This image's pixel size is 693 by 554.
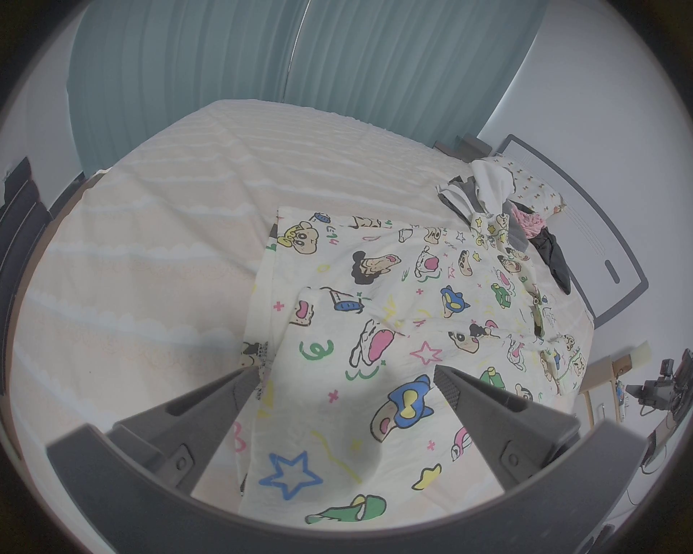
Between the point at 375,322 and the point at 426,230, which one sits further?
the point at 426,230

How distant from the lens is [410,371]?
129mm

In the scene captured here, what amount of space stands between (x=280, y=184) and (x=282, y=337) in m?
0.224

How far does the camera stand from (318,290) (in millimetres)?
155

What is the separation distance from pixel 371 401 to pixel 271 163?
361mm

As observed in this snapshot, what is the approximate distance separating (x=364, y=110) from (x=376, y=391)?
1.495 m

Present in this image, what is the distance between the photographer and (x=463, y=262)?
268 millimetres

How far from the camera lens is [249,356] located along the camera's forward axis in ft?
0.374

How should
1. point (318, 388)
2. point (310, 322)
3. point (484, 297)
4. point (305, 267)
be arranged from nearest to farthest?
point (318, 388) < point (310, 322) < point (305, 267) < point (484, 297)

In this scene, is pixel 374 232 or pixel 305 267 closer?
pixel 305 267

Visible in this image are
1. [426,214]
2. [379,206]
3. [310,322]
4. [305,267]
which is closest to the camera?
[310,322]

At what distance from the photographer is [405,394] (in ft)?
0.380

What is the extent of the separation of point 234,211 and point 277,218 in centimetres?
5.3

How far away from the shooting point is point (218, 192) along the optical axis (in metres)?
0.203

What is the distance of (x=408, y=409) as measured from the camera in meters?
0.109

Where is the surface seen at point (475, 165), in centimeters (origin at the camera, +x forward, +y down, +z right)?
(40.7, -30.9, 35.9)

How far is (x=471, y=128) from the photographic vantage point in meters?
1.258

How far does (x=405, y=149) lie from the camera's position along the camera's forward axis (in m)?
0.686

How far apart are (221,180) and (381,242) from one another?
240 millimetres

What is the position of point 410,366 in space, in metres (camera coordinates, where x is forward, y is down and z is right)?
(0.131, 0.069, 0.050)

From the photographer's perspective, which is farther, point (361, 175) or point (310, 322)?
point (361, 175)

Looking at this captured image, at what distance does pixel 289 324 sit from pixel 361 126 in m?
0.979

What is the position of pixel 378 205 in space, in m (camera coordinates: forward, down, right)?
(0.294, -0.117, 0.054)
